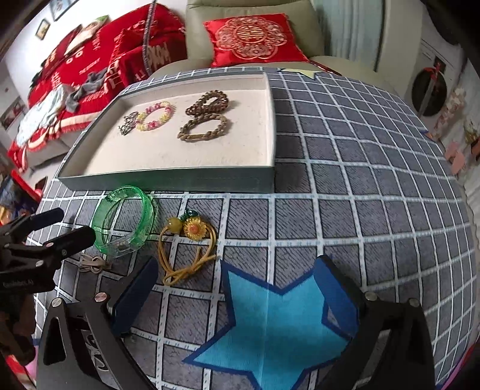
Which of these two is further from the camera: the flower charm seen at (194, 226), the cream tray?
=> the cream tray
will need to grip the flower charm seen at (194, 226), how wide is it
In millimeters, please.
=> 19mm
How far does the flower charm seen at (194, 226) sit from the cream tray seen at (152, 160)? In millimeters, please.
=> 107mm
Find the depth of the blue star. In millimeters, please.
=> 103mm
